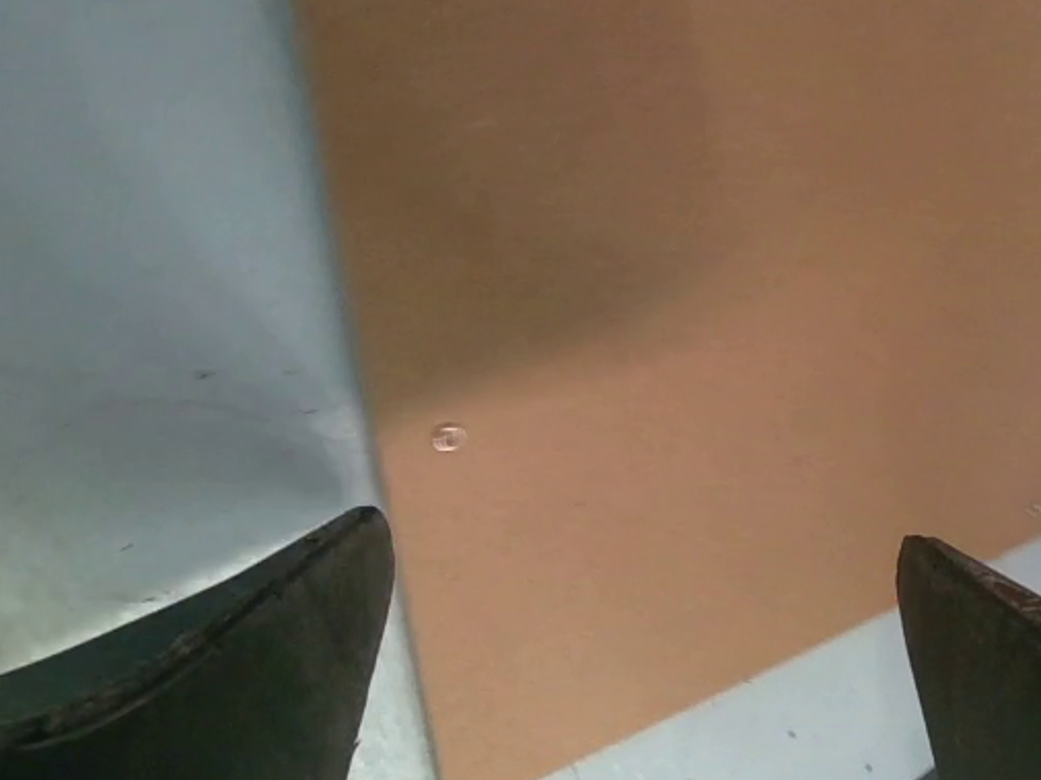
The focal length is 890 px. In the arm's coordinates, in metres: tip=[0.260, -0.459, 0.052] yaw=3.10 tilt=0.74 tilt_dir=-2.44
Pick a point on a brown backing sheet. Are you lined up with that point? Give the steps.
Brown backing sheet: pixel (809, 221)
Spot straight below the gripper: (549, 490)
Offset right in the image ≈ 0.062 m
Offset up in the image ≈ 0.047 m
Image right, in the arm's axes = (cos(yaw), sin(yaw)) = (cos(3.10), sin(3.10)) = (-0.999, 0.042)
Image up, in the arm's axes = (-sin(yaw), cos(yaw)) = (-0.042, -0.999)
Move = offset right * image right + offset up * image up = 0.062 * (-0.999, 0.042) + 0.047 * (-0.042, -0.999) = (-0.064, -0.044) m
Target = tip + move = (0.260, -0.459) + (-0.064, -0.044) = (0.196, -0.503) m
Length of the move = sqrt((-0.064)^2 + (-0.044)^2) = 0.078 m
Lined up (within 0.02 m)? 0.078 >= 0.02, so no
